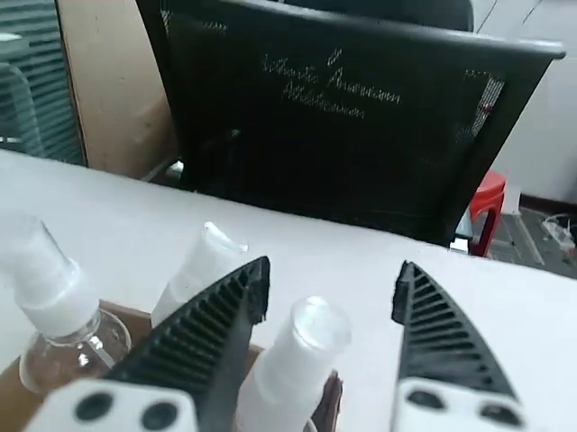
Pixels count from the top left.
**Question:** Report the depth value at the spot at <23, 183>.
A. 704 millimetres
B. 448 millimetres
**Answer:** B

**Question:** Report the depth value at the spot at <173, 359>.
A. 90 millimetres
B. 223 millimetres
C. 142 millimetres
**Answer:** A

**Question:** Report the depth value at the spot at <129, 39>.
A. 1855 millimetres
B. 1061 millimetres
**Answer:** B

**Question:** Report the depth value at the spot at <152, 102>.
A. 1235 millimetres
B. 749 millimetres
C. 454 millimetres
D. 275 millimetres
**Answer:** A

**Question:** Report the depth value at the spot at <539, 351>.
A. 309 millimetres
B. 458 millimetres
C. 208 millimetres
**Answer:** A

